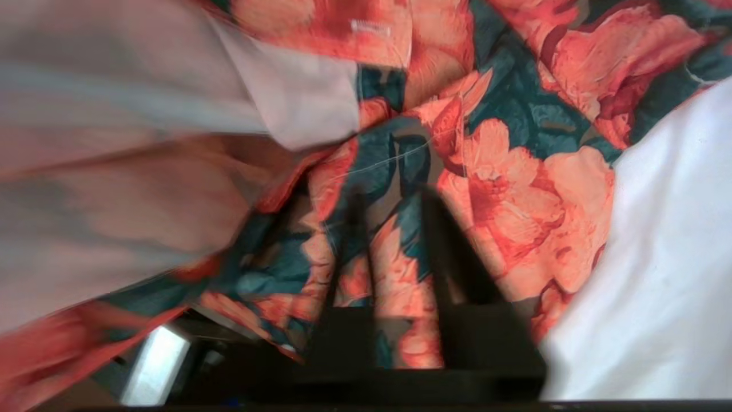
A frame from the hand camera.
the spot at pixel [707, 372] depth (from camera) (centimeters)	23.3
